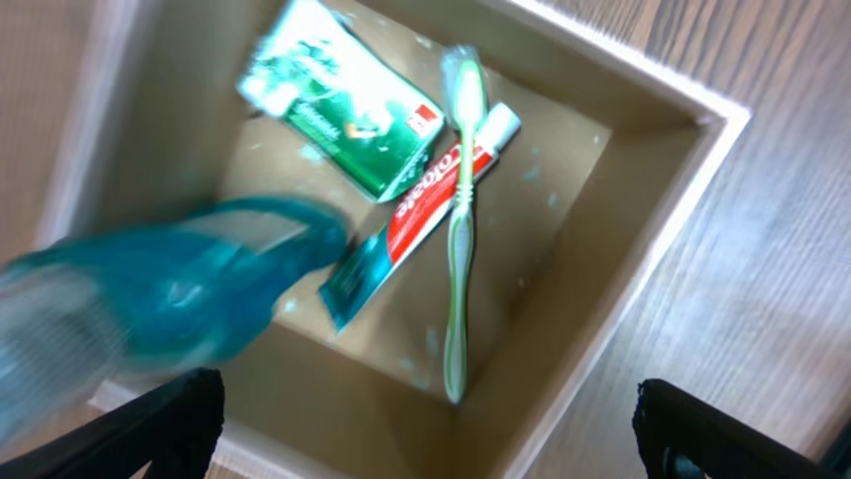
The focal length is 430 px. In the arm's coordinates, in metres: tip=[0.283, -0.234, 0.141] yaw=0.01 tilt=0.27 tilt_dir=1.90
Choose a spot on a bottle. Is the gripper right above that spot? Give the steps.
Bottle: at (89, 300)
Going straight down, the gripper lands at: (448, 248)
Offset right in the picture ~ -0.081 m
Offset up in the picture ~ 0.017 m (measured in the arm's xy plane; from this camera angle, the point appears below the landing spot)
Picture right, in the arm's axes = (cos(yaw), sin(yaw)) = (cos(0.01), sin(0.01)) = (1.000, 0.010)
Picture up, in the arm's axes = (-sin(yaw), cos(yaw)) = (-0.010, 1.000)
Move = offset right * picture right + offset up * picture up = -0.081 * (1.000, 0.010) + 0.017 * (-0.010, 1.000) = (-0.081, 0.016) m
Target = tip + move = (0.283, -0.234) + (-0.081, 0.016) = (0.202, -0.218) m
Length of the move = sqrt((-0.081)**2 + 0.016**2) = 0.083 m
Lined up (within 0.02 m)? 0.083 >= 0.02, so no
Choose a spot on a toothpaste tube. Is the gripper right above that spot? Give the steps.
Toothpaste tube: at (376, 258)
Going straight down, the gripper lands at: (448, 248)
Offset right in the picture ~ -0.037 m
Offset up in the picture ~ -0.003 m
Picture right, in the arm's axes = (cos(yaw), sin(yaw)) = (cos(0.01), sin(0.01)) = (1.000, 0.010)
Picture up, in the arm's axes = (-sin(yaw), cos(yaw)) = (-0.010, 1.000)
Move = offset right * picture right + offset up * picture up = -0.037 * (1.000, 0.010) + (-0.003) * (-0.010, 1.000) = (-0.037, -0.003) m
Target = tip + move = (0.283, -0.234) + (-0.037, -0.003) = (0.246, -0.237) m
Length of the move = sqrt((-0.037)**2 + (-0.003)**2) = 0.037 m
Lined up (within 0.02 m)? 0.037 >= 0.02, so no
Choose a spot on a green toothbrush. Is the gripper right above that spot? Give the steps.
Green toothbrush: at (462, 85)
Going straight down, the gripper lands at: (448, 248)
Offset right in the picture ~ 0.005 m
Offset up in the picture ~ 0.084 m
Picture right, in the arm's axes = (cos(yaw), sin(yaw)) = (cos(0.01), sin(0.01)) = (1.000, 0.010)
Picture up, in the arm's axes = (-sin(yaw), cos(yaw)) = (-0.010, 1.000)
Move = offset right * picture right + offset up * picture up = 0.005 * (1.000, 0.010) + 0.084 * (-0.010, 1.000) = (0.004, 0.084) m
Target = tip + move = (0.283, -0.234) + (0.004, 0.084) = (0.287, -0.150) m
Length of the move = sqrt(0.004**2 + 0.084**2) = 0.084 m
Lined up (within 0.02 m)? 0.084 >= 0.02, so no
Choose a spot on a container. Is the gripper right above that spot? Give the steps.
Container: at (341, 413)
Going straight down, the gripper lands at: (448, 248)
Offset right in the picture ~ -0.048 m
Offset up in the picture ~ -0.071 m
Picture right, in the arm's axes = (cos(yaw), sin(yaw)) = (cos(0.01), sin(0.01)) = (1.000, 0.010)
Picture up, in the arm's axes = (-sin(yaw), cos(yaw)) = (-0.010, 1.000)
Move = offset right * picture right + offset up * picture up = -0.048 * (1.000, 0.010) + (-0.071) * (-0.010, 1.000) = (-0.047, -0.071) m
Target = tip + move = (0.283, -0.234) + (-0.047, -0.071) = (0.236, -0.305) m
Length of the move = sqrt((-0.047)**2 + (-0.071)**2) = 0.085 m
Lined up (within 0.02 m)? 0.085 >= 0.02, so no
